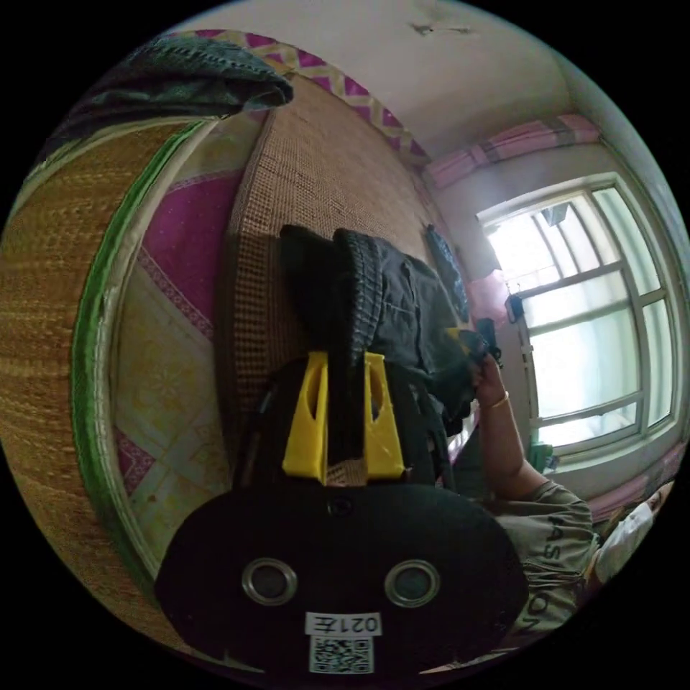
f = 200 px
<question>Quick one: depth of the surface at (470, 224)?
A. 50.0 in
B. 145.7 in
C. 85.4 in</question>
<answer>A.</answer>
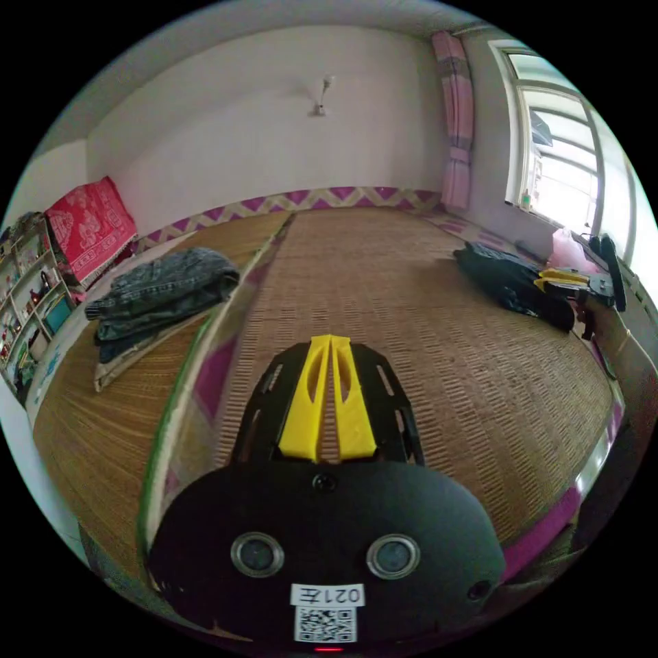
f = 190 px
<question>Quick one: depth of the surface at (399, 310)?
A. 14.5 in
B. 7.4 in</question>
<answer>A.</answer>
